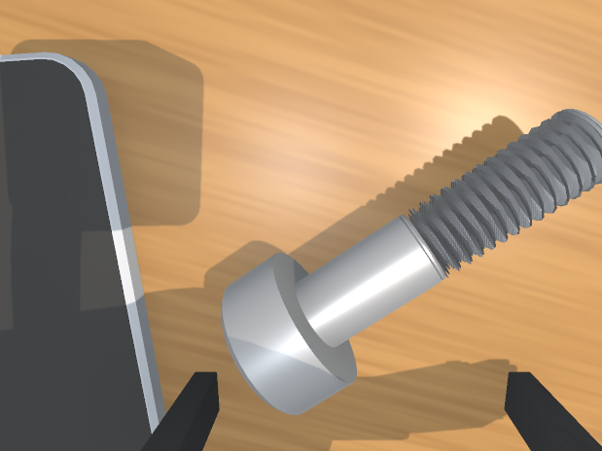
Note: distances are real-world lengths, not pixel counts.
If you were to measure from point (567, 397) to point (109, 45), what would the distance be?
0.177 m

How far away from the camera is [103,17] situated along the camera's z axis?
104mm

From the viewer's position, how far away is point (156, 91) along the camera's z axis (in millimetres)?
107

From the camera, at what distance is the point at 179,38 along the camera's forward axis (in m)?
0.104

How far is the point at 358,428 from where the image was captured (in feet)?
0.414

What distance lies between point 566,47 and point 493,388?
106 mm

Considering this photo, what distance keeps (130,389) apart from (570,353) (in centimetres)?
14.0

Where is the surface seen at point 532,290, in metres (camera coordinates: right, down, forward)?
(0.073, 0.020, 0.111)

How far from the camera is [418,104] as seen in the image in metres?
0.102

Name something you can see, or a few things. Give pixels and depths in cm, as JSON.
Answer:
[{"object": "phone", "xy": [29, 266], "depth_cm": 11.2}, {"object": "bolt", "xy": [400, 261], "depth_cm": 8.3}]

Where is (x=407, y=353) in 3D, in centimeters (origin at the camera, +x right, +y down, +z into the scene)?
(3.5, 4.2, 11.9)

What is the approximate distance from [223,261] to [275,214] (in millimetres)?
22

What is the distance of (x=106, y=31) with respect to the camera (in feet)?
0.344

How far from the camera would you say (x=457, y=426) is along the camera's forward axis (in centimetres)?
12.3

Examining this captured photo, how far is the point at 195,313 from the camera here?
12.1 centimetres
